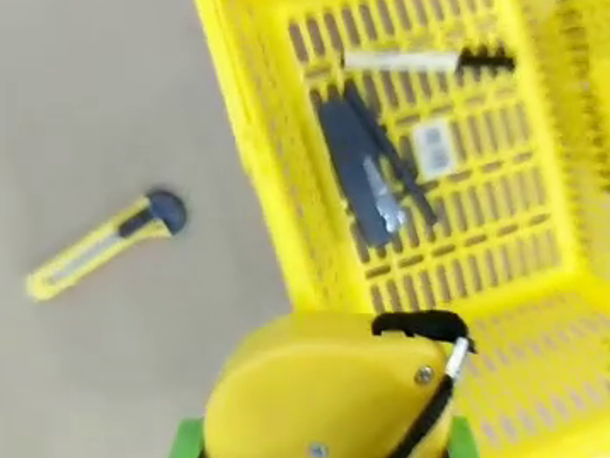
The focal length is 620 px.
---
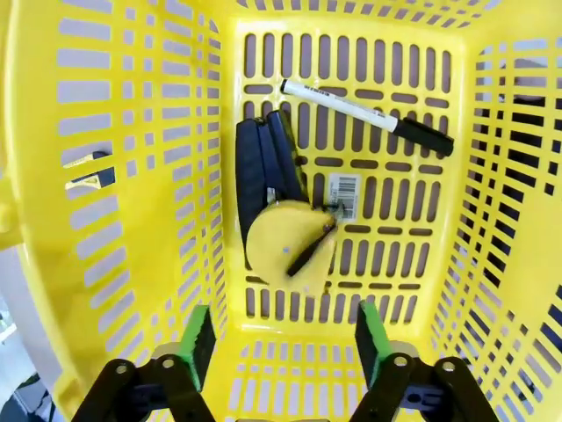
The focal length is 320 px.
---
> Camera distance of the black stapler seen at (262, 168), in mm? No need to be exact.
Roughly 218 millimeters.
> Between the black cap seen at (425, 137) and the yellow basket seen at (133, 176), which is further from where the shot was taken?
The black cap sits farther back.
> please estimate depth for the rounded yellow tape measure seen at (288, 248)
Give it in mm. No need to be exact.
The rounded yellow tape measure seen at (288, 248) sits about 211 millimeters away.
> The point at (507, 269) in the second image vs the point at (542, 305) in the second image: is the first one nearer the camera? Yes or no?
No.
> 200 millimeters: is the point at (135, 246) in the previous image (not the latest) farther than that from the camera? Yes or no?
Yes.
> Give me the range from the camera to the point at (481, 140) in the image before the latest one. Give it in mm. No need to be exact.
Estimated at 469 millimeters.
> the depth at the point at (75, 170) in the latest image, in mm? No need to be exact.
98 millimeters from the camera.
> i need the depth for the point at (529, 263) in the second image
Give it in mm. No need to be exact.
The point at (529, 263) in the second image sits about 147 millimeters away.
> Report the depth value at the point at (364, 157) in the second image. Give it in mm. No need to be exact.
It's roughly 236 millimeters from the lens.
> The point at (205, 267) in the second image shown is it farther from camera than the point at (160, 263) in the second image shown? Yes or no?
Yes.
